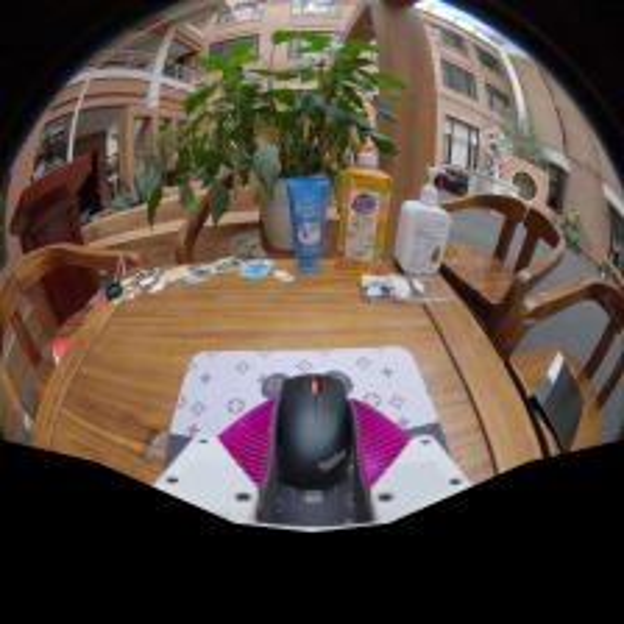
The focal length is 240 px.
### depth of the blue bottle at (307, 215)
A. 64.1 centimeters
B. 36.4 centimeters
B

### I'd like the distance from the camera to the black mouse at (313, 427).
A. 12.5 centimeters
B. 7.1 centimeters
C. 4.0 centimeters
A

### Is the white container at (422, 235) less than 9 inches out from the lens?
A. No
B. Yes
A

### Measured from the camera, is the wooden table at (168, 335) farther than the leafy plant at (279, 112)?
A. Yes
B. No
B

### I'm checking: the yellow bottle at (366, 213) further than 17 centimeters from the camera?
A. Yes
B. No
A

